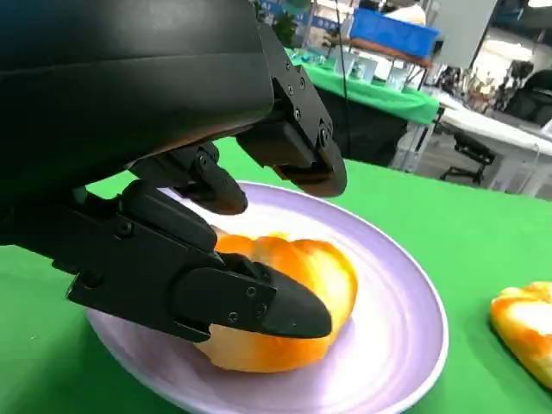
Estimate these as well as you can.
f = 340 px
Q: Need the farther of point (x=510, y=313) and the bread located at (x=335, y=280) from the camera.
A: Point (x=510, y=313)
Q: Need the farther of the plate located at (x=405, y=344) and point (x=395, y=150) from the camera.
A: Point (x=395, y=150)
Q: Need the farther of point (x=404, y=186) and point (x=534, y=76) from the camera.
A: Point (x=534, y=76)
